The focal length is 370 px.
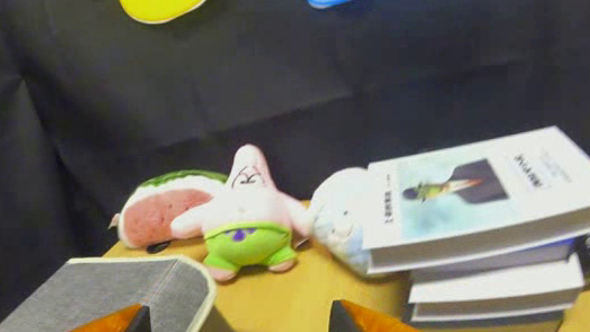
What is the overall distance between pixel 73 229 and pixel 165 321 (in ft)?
3.16

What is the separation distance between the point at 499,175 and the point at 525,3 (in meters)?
0.36

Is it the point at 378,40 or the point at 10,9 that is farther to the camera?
the point at 10,9

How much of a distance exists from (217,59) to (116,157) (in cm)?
44.3

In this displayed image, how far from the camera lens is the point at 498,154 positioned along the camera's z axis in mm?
414

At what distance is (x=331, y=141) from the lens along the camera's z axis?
0.69m

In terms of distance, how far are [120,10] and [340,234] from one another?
70.6 centimetres

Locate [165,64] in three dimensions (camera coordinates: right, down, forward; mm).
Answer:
(-272, -248, 727)

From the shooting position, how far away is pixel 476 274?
32.4cm

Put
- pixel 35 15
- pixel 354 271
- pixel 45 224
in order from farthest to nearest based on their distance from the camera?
pixel 45 224 → pixel 35 15 → pixel 354 271

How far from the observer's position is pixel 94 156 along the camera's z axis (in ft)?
3.07

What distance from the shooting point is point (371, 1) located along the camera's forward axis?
1.803ft

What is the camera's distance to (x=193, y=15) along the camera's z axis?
25.82 inches

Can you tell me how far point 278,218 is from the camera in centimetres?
54.2

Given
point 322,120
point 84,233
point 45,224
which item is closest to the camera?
point 322,120

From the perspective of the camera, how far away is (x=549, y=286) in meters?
0.27

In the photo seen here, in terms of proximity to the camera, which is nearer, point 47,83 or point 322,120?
point 322,120

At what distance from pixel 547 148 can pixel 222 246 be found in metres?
0.47

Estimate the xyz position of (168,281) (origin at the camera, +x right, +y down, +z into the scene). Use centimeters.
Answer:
(-11.5, 12.5, 31.7)

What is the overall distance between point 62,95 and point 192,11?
51.2cm

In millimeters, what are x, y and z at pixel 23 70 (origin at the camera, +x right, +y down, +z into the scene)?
(-839, -347, 896)

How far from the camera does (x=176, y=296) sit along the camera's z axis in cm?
31.1
